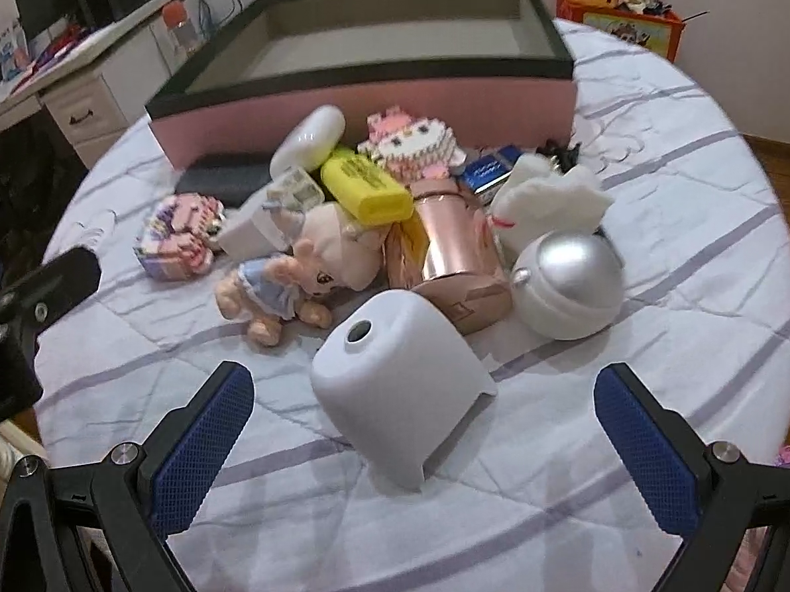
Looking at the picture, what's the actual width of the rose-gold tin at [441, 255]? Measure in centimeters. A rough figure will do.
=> Looks like 4 cm.
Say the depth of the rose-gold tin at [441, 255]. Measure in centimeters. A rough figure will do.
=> I'd estimate 15 cm.
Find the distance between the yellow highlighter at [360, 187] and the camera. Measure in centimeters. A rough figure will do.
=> Around 15 cm.
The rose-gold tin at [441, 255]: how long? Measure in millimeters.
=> Probably 66 mm.
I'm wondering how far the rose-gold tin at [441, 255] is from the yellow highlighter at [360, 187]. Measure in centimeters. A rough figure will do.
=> 4 cm or so.
